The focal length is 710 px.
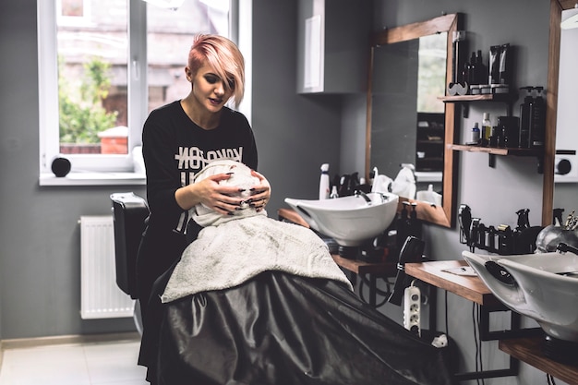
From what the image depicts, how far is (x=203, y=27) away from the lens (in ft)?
15.0

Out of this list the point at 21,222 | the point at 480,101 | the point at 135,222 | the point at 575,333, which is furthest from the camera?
the point at 21,222

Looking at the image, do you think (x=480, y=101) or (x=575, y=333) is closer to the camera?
(x=575, y=333)

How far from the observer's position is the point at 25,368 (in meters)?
3.76

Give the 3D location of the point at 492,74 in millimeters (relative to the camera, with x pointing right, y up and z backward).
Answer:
(783, 454, -2748)

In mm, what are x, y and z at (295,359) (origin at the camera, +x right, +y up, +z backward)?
(18, -444, -1897)

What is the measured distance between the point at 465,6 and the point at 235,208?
1.50m

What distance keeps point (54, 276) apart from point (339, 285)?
2.44 m

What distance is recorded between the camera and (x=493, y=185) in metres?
2.87

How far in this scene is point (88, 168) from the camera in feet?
14.5

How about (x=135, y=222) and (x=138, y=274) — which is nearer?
(x=138, y=274)

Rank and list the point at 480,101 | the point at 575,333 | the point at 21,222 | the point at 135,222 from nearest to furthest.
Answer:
the point at 575,333
the point at 480,101
the point at 135,222
the point at 21,222

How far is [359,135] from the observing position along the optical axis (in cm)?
412

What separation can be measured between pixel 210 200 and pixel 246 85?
2.17 meters

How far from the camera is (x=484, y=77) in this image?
286 cm

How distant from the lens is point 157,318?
2260mm

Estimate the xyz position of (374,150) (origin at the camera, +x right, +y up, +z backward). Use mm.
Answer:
(465, 231, -3895)

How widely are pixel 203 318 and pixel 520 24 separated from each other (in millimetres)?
1653

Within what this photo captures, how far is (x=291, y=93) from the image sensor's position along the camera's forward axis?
4324 mm

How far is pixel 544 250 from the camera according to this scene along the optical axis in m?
2.37

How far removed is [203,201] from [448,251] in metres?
1.40

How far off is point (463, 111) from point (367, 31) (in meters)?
1.09
